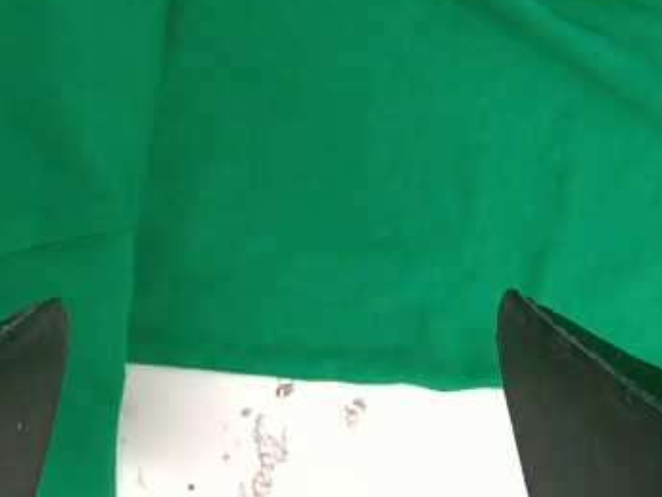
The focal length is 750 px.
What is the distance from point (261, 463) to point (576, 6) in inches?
6.98

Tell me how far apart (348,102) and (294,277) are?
2.21 inches

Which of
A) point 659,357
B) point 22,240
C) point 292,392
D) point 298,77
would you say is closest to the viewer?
point 22,240

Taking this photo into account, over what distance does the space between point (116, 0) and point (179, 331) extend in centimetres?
9.9

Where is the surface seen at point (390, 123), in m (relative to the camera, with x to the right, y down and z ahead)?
(0.018, -0.038, 0.232)

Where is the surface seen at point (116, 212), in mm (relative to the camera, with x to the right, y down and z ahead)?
(-58, -10, 198)

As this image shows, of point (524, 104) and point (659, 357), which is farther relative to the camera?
point (659, 357)

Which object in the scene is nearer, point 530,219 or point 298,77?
point 298,77

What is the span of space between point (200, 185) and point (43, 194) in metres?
0.047

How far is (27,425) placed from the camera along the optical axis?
124mm

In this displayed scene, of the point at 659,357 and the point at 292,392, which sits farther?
the point at 659,357

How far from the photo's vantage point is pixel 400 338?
0.247 m

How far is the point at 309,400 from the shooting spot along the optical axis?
0.248 m

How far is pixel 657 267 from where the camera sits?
0.262 m

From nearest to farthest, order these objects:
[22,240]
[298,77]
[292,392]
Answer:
[22,240] < [298,77] < [292,392]

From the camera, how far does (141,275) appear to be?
0.225 metres

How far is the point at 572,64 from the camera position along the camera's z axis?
0.787ft

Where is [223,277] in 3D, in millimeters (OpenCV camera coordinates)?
(-33, 9, 231)

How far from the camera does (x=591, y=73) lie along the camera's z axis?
0.792ft

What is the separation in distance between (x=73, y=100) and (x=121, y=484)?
0.122 m

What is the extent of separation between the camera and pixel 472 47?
0.233 meters

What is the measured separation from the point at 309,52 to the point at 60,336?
118mm

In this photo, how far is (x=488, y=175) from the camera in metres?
0.242
